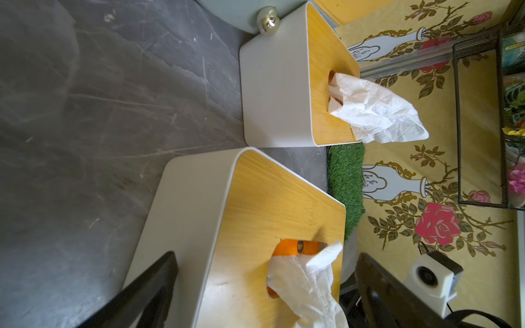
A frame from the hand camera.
Question: Figure out whether the white tissue paper @ (381,116) lies left or right of the hand.
Answer: right

Question: how much to move the arm left or right and up or down so it lines up with the tissue box @ (288,60)
(in centimeters)
Answer: 2.4 to the right, then 8.7 up

Question: how far in front of the tool tip is the tissue box @ (288,60), along the approach
(in centimeters) Number only.
Answer: 13.8

Question: How much up or down, in end-effector terms, separates the jaws' aim from the white tissue paper @ (381,116) (centimeters)?
Answer: 3.2 up

Question: Compute the depth of the white tissue paper @ (381,116) in camera coordinates. (in centimeters) Number only.
Answer: 21.4

